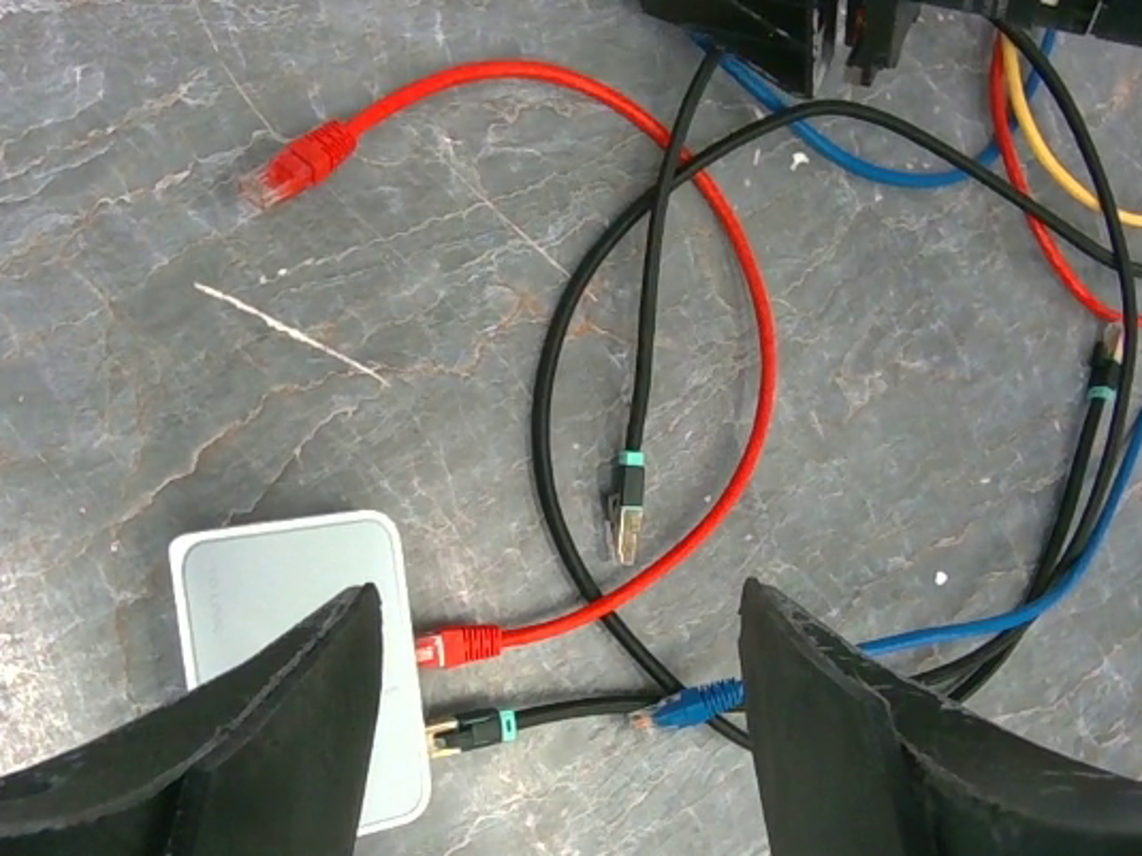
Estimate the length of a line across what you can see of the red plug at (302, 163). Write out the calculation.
Actual size ≈ 4.0 cm
Edge pixels: (249, 199), (348, 133)
Size in the image = √((348 - 249)² + (199 - 133)²) = 119 px
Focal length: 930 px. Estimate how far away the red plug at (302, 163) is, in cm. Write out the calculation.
Depth = focal length × actual size / size in the image = 930 × 4.0 / 119 = 31.3 cm
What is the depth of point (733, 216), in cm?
37.7
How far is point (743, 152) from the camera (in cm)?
39.0
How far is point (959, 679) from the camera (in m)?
0.439
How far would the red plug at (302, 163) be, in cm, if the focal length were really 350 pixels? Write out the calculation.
Depth = focal length × actual size / size in the image = 350 × 4.0 / 119 = 11.8 cm
